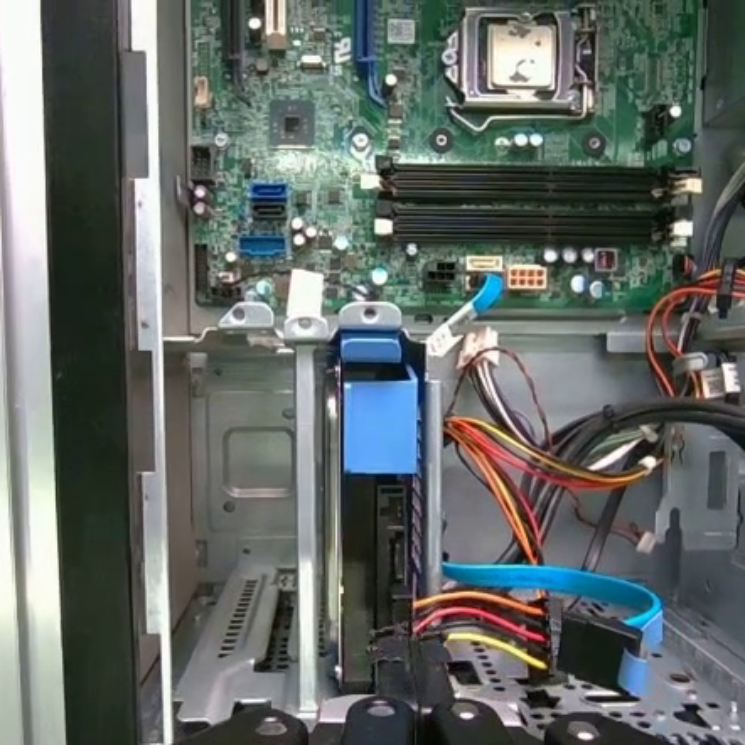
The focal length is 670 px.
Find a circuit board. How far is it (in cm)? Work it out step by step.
Pixel: (316, 93)
Endpoints: (191, 156), (691, 156)
Apparent size = 691 - 191 = 500 px
Physical size ~ 24.6 cm
Depth = focal length * physical size / apparent size = 670 * 24.6 / 500 = 33.0 cm
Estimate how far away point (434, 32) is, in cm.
32.3
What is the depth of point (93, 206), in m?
0.17
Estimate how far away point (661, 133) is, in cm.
32.3
